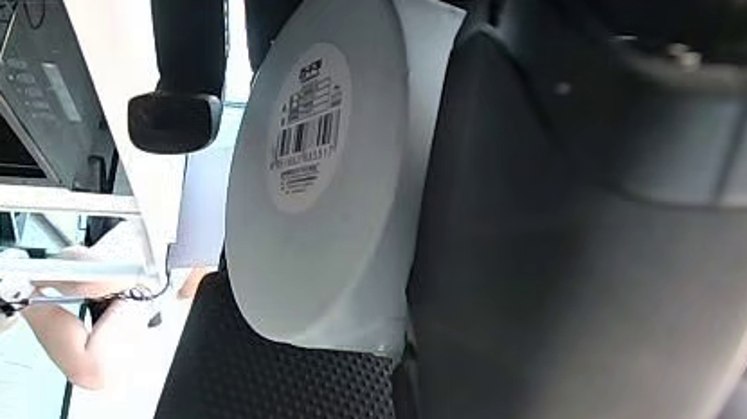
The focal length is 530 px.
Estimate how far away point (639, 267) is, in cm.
4.9
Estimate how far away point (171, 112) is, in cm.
12.8
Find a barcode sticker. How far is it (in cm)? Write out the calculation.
Pixel: (308, 137)
Endpoints: (297, 210), (322, 43)
Size in the image = √((322 − 297)² + (210 − 43)²) = 169 px
True size ≈ 3.0 cm
Depth = focal length × true size ÷ size in the image = 530 × 3.0 ÷ 169 = 9.4 cm
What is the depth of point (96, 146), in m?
0.65
